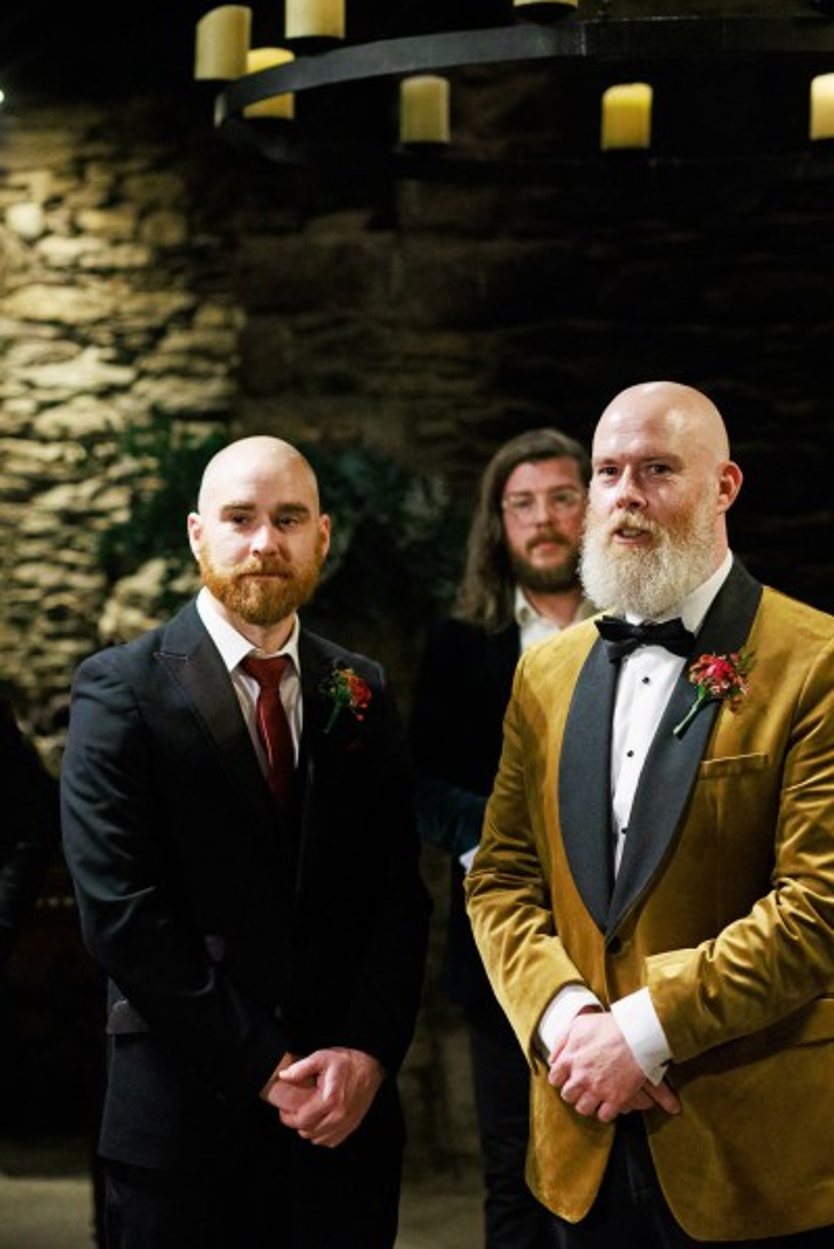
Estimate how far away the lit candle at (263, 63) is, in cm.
400.4
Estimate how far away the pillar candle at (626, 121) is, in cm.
444.1
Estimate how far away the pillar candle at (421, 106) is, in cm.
435.9
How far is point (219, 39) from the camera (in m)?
3.932
